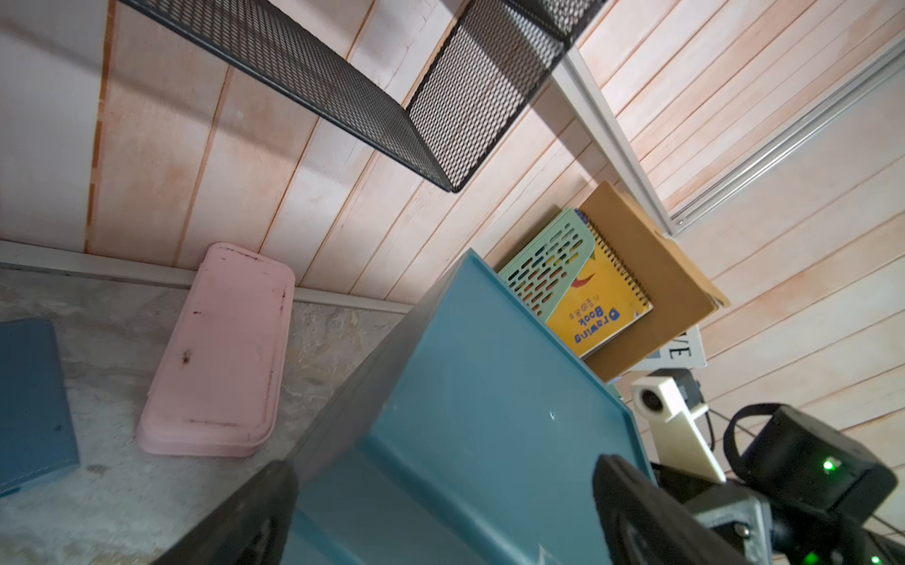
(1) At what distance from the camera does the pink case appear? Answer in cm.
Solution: 24.7 cm
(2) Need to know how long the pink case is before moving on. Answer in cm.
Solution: 19.4 cm
